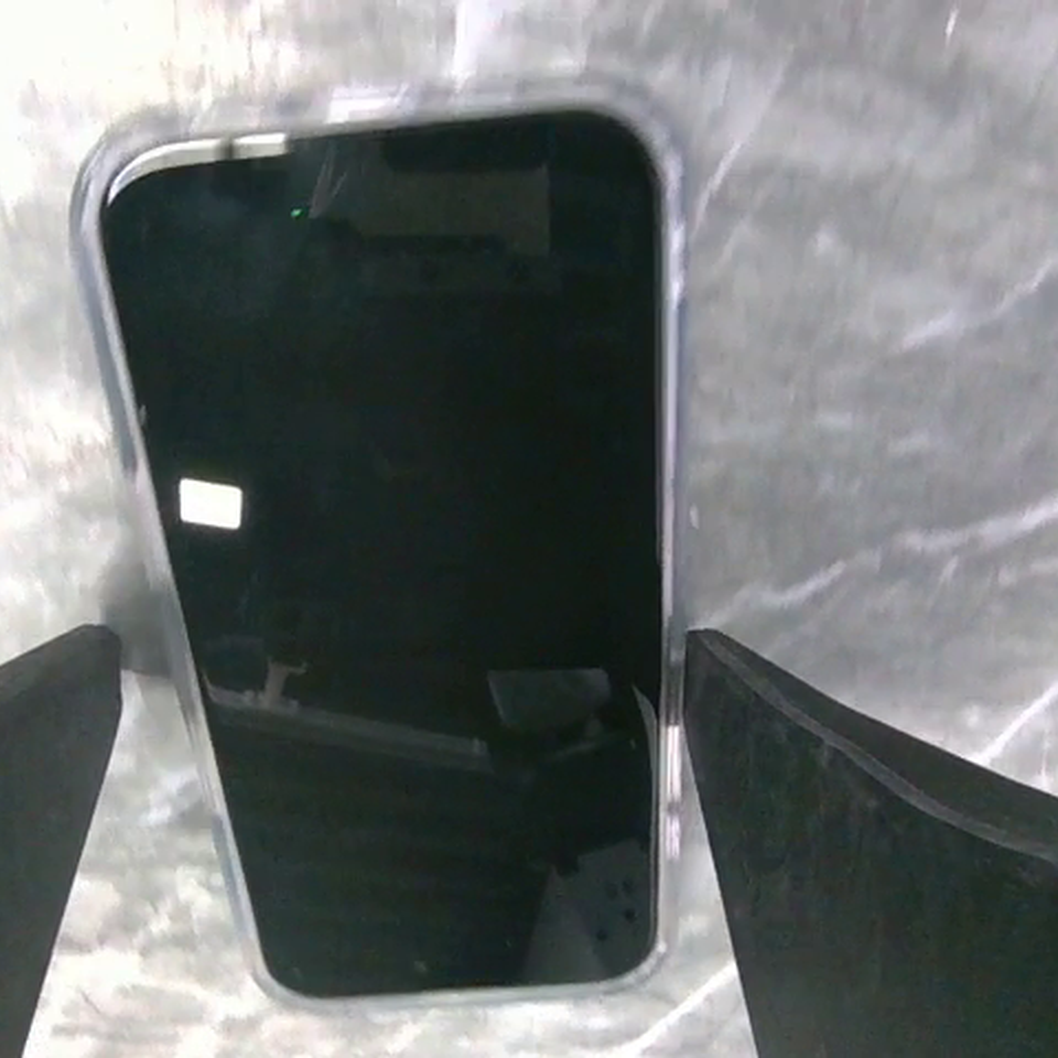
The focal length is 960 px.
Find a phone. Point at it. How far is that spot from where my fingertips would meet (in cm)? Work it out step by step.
Where the fingertips would meet: pixel (394, 645), depth: about 14.9 cm
Phone: pixel (384, 307), depth: about 12.9 cm
Ahead = object depth - fingertip depth = 12.9 - 14.9 = -2.0 cm
Right of the fingertips: about -0.1 cm
Down from the fingertips: about -4.8 cm
Distance = sqrt(ahead^2 + right^2 + down^2) = sqrt((-2.0)^2 + (-0.1)^2 + (-4.8)^2) = 5.2 cm
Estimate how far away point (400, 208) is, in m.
0.123
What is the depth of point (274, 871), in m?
0.172
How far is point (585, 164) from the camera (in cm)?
12.1
